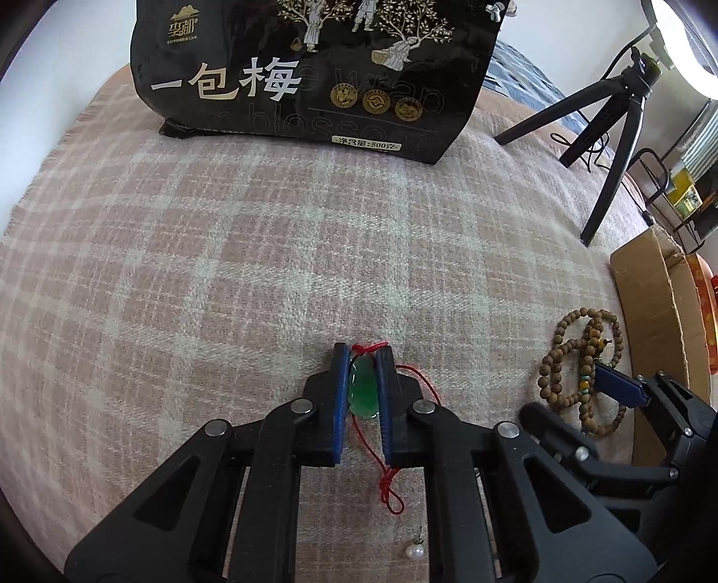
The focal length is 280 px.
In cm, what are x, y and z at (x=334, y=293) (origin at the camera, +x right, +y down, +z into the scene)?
(-1.2, 0.5, 13.0)

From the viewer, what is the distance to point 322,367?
115 mm

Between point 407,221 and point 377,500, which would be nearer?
point 377,500

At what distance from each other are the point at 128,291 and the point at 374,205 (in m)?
0.147

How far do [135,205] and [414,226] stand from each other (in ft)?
0.583

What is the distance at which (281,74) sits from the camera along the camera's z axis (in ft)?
0.420

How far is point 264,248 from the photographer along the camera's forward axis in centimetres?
13.3

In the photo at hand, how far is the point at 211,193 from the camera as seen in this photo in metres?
0.142

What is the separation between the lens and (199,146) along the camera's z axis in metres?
0.157

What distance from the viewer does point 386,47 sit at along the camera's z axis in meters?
0.113

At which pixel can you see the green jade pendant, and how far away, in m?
(362, 389), 0.108 m

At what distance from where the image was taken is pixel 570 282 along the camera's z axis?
0.164m

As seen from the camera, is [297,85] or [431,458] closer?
[431,458]

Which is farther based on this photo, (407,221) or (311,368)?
(407,221)

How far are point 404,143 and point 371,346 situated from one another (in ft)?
0.434

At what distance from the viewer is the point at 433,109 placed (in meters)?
0.140

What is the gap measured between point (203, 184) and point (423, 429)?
171mm

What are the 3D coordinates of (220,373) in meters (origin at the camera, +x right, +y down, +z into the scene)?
(-0.060, 0.039, 0.105)
